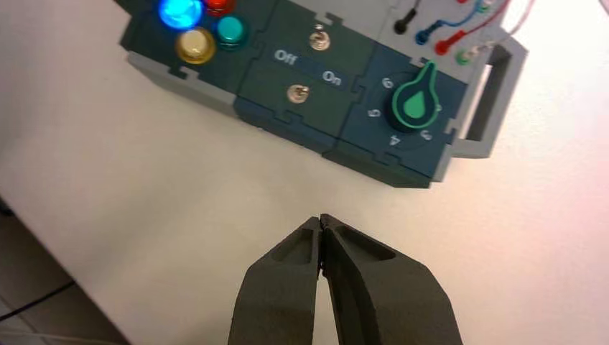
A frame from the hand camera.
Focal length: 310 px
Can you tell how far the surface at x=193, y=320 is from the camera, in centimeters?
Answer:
about 34.9cm
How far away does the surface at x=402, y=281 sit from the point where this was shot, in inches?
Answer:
about 3.0in
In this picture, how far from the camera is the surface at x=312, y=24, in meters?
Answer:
about 0.279m
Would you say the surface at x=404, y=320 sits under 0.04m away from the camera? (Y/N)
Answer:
N
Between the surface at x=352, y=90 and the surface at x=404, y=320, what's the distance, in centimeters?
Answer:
about 24.2cm
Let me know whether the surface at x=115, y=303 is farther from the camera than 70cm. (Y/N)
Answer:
N
